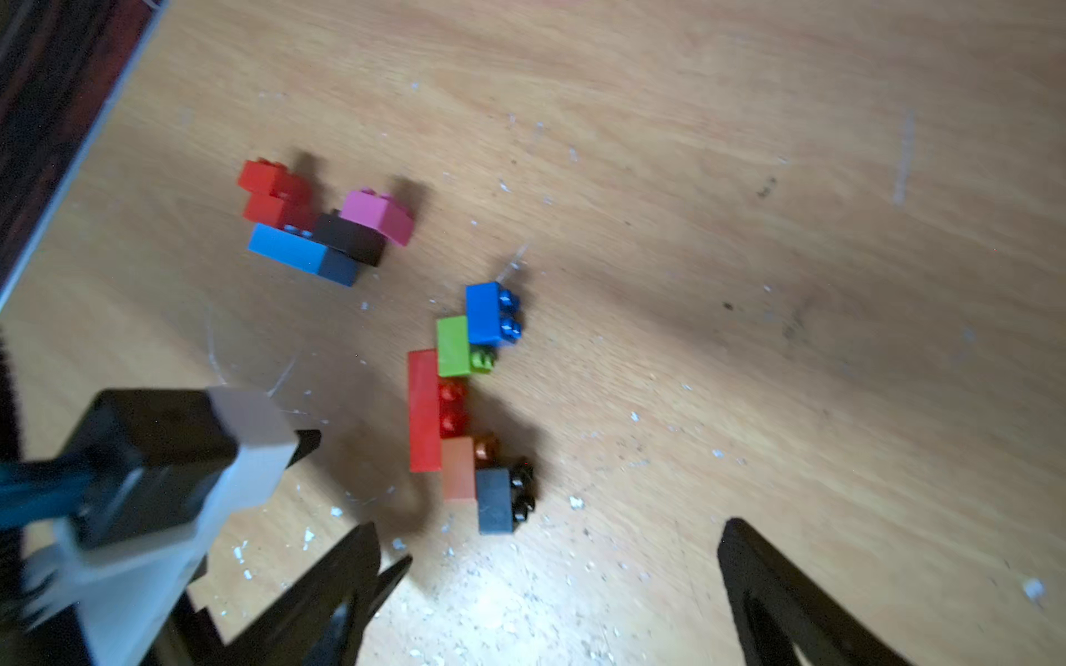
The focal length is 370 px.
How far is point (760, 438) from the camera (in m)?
0.201
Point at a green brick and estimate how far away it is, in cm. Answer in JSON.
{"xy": [453, 343], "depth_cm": 21.8}
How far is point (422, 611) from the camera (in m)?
0.228
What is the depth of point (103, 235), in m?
0.346
